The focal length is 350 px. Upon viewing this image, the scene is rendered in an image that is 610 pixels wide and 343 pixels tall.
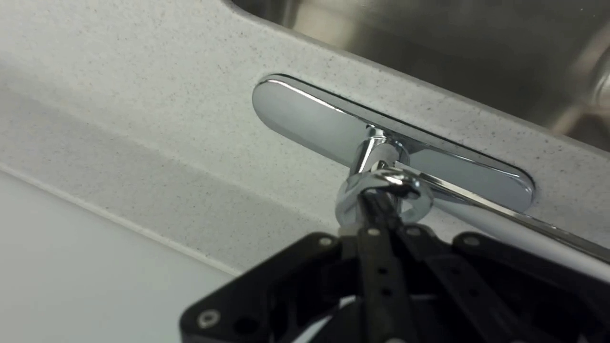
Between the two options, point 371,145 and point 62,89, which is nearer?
point 371,145

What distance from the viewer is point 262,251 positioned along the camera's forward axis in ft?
1.22

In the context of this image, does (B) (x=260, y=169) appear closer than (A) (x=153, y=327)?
No

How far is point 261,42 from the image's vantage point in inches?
11.31

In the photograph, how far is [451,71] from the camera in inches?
14.37

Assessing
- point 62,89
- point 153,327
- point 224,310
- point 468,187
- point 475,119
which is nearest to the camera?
point 224,310

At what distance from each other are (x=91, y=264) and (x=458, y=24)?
438 millimetres

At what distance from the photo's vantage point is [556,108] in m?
0.35

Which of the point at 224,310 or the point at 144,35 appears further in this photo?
the point at 144,35

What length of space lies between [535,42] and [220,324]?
0.39 m

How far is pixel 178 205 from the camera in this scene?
1.274ft

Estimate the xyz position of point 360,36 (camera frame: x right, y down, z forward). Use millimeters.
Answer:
(57, -140, 363)

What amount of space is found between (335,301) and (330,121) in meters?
0.20

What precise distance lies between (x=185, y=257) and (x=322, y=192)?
0.528 ft

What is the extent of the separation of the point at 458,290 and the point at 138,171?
15.54 inches

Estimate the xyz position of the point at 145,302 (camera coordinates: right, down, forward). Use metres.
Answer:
(-0.153, 0.125, 0.333)

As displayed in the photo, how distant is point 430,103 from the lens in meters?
0.27

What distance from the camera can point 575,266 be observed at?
17.5 cm

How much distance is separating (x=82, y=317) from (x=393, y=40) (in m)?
0.40

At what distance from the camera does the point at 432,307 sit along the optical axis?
0.09 metres

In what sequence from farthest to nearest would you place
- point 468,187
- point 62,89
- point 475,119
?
point 62,89 > point 468,187 > point 475,119

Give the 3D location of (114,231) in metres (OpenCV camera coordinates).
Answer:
(-0.202, 0.063, 0.369)

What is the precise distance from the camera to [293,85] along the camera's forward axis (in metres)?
0.30
